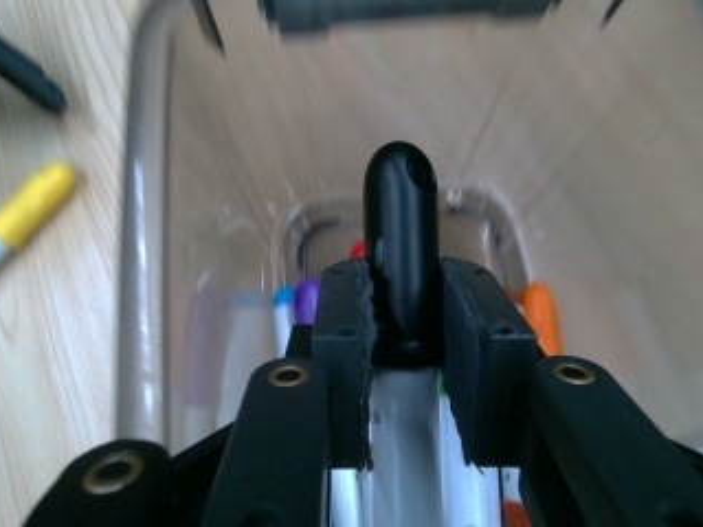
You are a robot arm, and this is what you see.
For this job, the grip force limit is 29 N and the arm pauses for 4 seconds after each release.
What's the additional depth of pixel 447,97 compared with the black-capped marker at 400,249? 16.5 centimeters
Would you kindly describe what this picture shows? A black gripper holds a black-capped marker over a clear plastic container with other colourful markers in it, on a pale wood-grain surface.
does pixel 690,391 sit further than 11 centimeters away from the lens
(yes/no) Yes
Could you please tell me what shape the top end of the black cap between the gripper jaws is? Smooth and rounded
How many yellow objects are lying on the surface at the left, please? There is one yellow object on the surface at the left.
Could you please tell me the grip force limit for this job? The grip force limit is 29 N.
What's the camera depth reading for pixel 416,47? 28.3 centimeters
